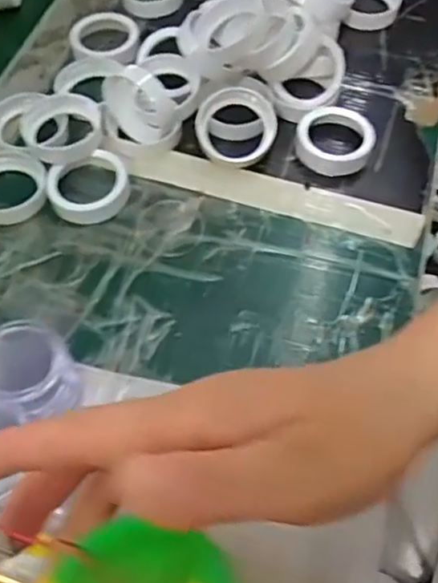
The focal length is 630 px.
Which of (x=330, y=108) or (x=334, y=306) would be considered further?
(x=330, y=108)

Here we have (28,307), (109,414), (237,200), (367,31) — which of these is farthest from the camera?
(367,31)

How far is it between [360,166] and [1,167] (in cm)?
24.8

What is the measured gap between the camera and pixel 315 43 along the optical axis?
448 mm

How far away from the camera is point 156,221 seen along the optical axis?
1.380 ft

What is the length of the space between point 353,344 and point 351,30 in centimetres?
28.6

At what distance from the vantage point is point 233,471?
175mm

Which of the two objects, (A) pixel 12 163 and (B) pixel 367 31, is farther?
(B) pixel 367 31

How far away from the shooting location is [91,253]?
40.9cm

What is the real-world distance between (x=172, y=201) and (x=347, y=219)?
0.119 m

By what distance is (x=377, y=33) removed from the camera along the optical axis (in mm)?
516

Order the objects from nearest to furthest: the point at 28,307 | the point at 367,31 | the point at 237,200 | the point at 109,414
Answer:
the point at 109,414
the point at 28,307
the point at 237,200
the point at 367,31

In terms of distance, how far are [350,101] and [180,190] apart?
0.152 metres

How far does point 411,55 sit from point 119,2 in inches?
9.75

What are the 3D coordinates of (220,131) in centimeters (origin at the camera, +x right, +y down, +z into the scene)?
(0.1, -11.6, 45.2)

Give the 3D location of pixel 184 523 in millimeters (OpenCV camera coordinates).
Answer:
(-9, 61, 168)

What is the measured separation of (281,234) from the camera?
0.417 metres

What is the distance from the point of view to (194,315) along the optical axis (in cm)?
38.8

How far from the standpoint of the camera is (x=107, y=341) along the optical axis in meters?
0.378

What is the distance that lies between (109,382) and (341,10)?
332 millimetres

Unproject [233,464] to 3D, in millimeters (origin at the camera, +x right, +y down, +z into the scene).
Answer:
(4, 48, 176)

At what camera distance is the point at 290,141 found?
44.8 cm

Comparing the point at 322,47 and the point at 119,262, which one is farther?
the point at 322,47
